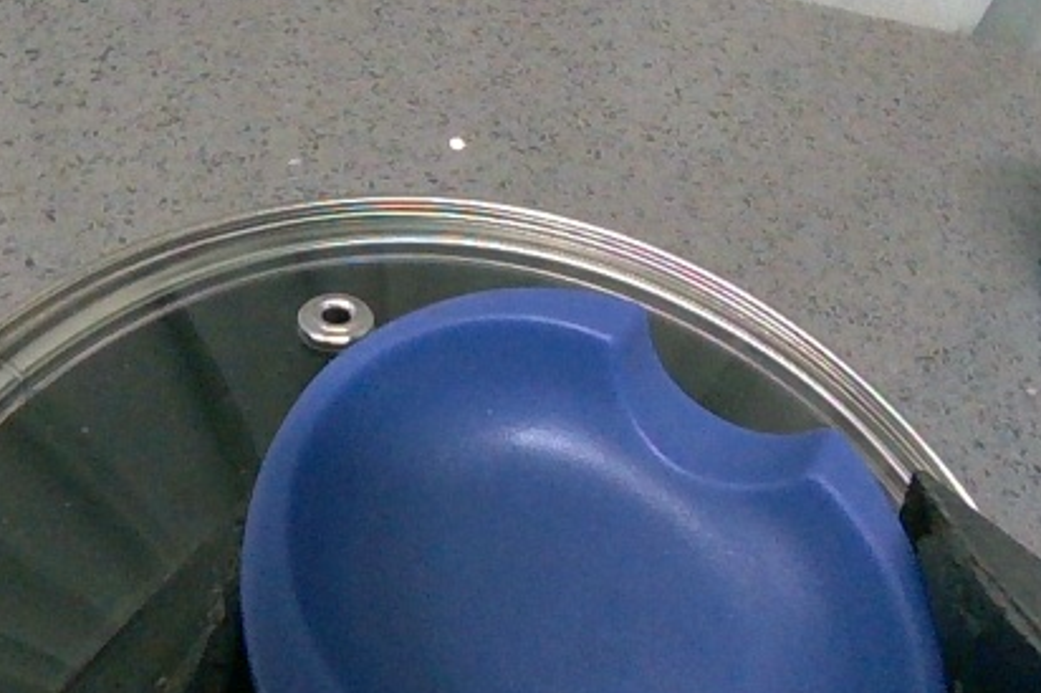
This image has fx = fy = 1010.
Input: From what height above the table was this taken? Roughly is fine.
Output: 21 centimetres
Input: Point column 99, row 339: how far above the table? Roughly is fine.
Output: 9 centimetres
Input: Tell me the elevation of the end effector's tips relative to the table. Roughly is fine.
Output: 12 centimetres
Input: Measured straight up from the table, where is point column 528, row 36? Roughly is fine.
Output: 0 centimetres
